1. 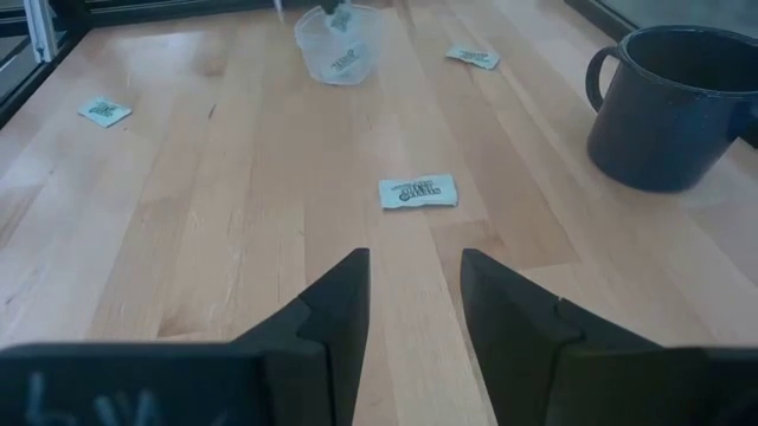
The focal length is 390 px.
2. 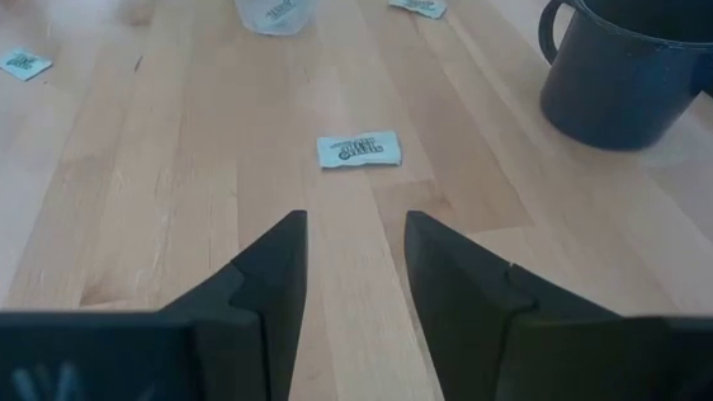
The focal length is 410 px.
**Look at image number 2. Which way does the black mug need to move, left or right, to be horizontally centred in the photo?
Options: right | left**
left

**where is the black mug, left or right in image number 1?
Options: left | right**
right

